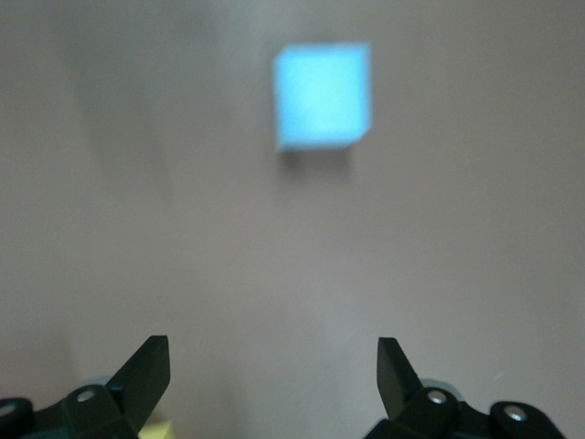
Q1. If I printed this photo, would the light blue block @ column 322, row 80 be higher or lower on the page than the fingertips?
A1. Higher

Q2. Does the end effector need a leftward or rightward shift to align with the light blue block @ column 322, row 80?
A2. Right

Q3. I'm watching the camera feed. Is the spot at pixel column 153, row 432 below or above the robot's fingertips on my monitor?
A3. Below

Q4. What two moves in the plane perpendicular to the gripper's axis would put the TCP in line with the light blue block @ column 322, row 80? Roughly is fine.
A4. 3 centimetres right / 15 centimetres up

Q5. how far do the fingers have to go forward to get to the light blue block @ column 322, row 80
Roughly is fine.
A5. 9 centimetres

